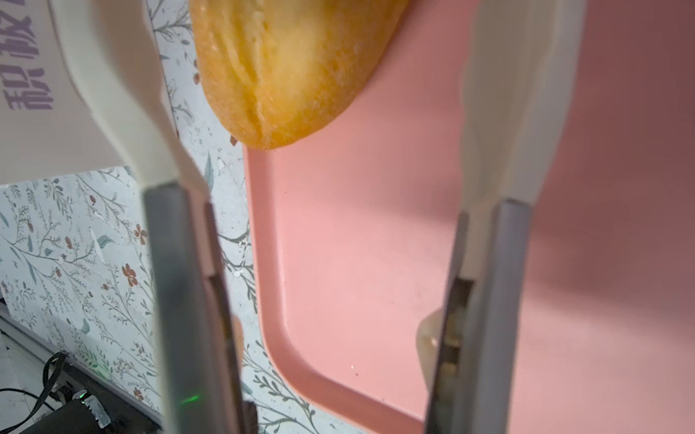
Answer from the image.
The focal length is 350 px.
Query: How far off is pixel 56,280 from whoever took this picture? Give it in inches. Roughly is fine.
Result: About 14 in
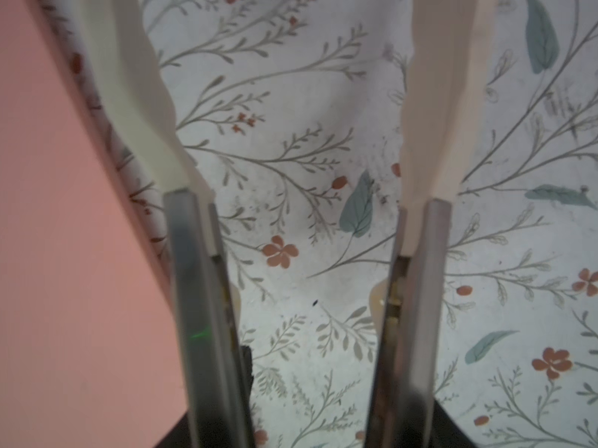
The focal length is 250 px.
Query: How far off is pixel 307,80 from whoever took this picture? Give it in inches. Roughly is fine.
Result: About 5 in
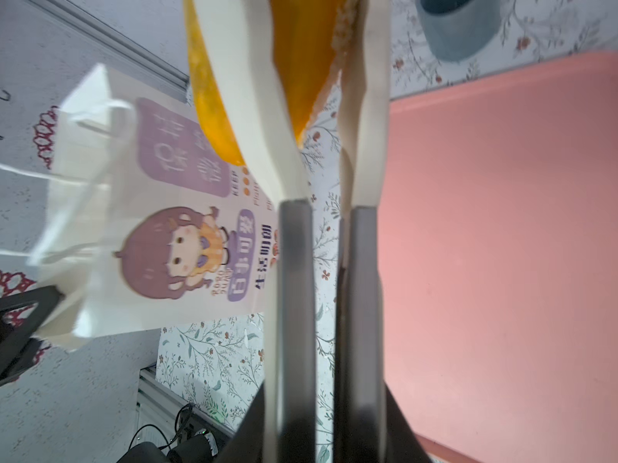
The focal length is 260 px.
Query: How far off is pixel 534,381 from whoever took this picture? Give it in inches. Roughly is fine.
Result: About 9 in
